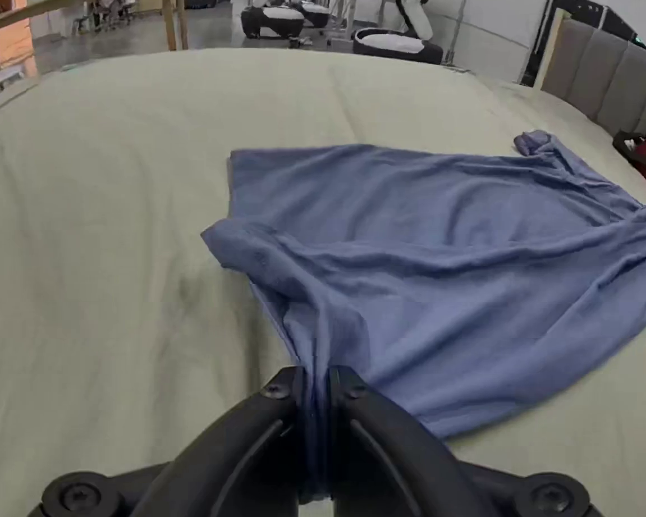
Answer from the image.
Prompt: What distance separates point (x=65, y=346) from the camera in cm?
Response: 16.2 centimetres

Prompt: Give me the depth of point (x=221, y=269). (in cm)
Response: 22.4 centimetres

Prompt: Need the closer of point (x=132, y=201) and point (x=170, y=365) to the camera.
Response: point (x=170, y=365)

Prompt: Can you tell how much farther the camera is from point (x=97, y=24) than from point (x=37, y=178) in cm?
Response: 357.2 centimetres

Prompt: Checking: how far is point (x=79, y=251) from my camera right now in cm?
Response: 21.6 centimetres

